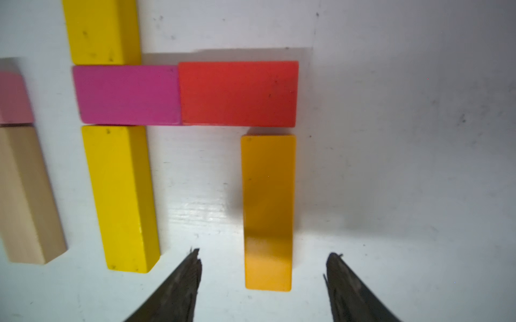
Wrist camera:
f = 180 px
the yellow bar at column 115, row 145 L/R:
left
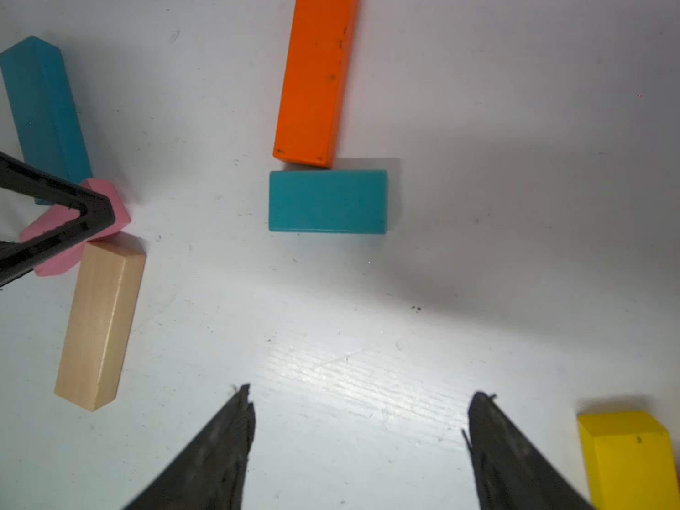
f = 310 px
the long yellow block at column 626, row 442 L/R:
right
